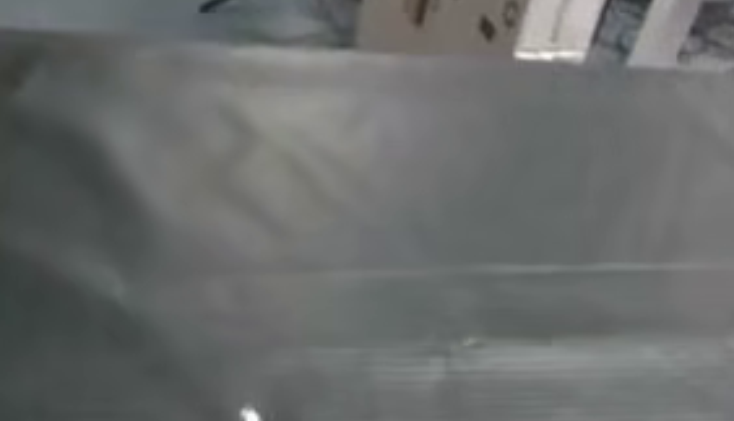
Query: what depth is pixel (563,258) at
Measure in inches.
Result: 12.5 inches
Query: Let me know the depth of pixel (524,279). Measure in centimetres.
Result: 30.3 centimetres
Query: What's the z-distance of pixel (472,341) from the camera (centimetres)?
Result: 27.3 centimetres
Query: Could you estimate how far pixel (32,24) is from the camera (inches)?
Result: 81.9 inches
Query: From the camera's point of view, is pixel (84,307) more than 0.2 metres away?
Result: yes
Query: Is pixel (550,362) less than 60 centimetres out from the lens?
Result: yes
